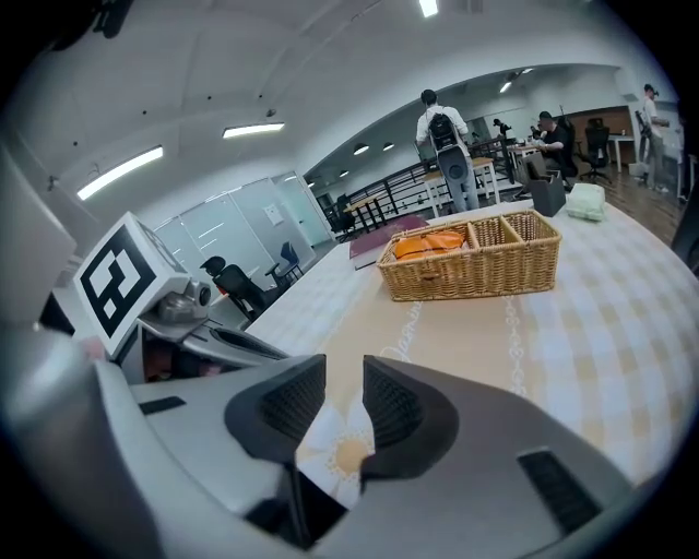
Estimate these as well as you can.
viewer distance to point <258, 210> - 3.27 m.
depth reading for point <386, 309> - 0.33 m.
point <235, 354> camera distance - 0.10 m.
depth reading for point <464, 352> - 0.18 m.
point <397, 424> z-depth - 0.07 m.
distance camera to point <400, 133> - 3.29 m.
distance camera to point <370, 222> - 3.87 m.
